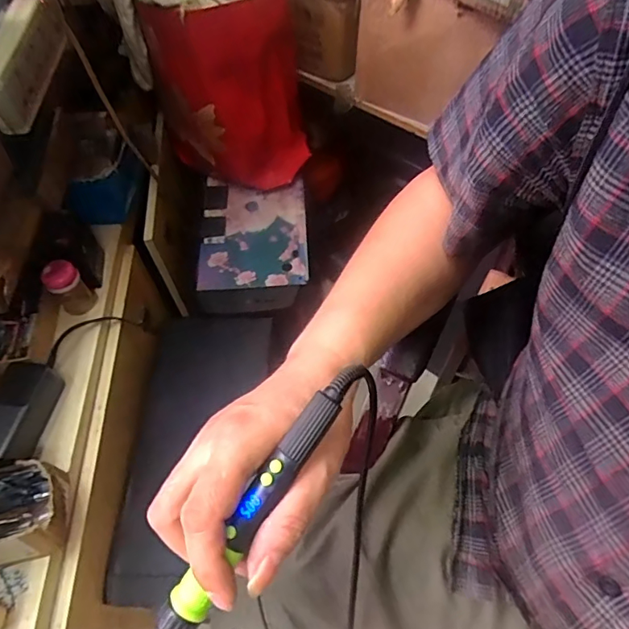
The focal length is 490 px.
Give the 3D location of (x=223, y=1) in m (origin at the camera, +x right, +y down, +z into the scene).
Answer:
(-0.137, -0.470, 0.718)

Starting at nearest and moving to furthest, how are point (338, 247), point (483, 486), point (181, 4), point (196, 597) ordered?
point (196, 597), point (483, 486), point (181, 4), point (338, 247)

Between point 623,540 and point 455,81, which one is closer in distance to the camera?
point 623,540

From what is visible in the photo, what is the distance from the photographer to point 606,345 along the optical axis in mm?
295

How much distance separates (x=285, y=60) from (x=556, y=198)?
0.688 meters

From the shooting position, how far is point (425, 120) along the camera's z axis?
816 millimetres

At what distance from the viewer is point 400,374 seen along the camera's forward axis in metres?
0.471

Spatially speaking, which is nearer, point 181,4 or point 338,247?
point 181,4

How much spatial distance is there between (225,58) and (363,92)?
24.7 cm

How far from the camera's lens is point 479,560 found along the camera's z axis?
420 mm

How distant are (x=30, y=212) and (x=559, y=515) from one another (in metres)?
0.719

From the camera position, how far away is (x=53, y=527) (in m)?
0.511

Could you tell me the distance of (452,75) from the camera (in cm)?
74.0

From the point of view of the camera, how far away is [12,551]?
512mm

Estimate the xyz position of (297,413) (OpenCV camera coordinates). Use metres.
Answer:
(-0.010, 0.057, 0.284)

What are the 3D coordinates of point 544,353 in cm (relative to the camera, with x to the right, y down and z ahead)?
(15.9, 2.7, 33.9)

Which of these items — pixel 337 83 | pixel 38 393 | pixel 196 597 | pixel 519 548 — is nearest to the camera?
pixel 196 597

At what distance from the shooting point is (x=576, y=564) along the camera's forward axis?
313 mm

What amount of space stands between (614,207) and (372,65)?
2.130 ft

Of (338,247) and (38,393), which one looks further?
(338,247)

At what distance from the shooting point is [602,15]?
9.03 inches

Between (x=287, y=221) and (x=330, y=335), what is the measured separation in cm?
64.5

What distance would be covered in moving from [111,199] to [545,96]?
0.790 meters
